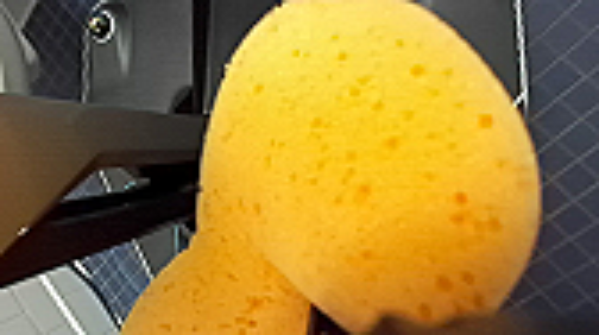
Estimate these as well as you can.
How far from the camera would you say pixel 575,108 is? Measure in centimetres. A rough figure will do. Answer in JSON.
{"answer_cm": 55}
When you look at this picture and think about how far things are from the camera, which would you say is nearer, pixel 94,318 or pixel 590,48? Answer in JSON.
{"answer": "pixel 590,48"}
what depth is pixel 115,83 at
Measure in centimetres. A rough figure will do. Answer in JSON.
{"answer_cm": 53}
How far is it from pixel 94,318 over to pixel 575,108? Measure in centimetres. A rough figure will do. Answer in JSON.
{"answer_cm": 125}
